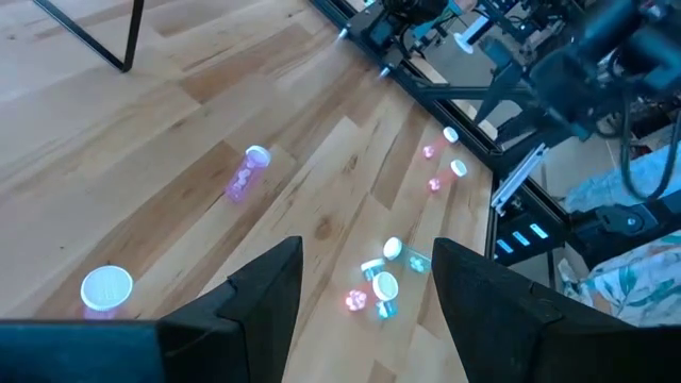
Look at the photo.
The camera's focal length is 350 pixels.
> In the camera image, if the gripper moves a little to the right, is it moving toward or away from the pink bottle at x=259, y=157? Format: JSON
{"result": "away from"}
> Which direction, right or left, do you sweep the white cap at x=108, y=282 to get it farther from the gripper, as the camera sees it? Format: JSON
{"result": "left"}
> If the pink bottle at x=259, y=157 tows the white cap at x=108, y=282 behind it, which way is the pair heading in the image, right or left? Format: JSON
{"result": "right"}
